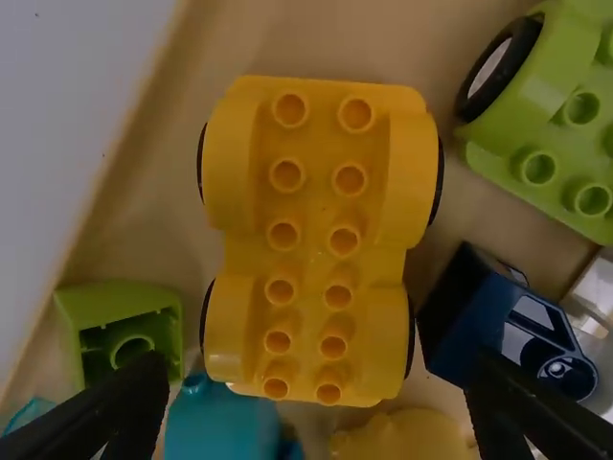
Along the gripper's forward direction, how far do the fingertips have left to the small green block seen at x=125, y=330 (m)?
Roughly 0.023 metres
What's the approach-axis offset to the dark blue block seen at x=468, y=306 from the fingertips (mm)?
Roughly 11 millimetres
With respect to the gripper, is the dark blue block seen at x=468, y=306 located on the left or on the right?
Right
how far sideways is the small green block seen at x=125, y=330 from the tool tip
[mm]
61 millimetres left
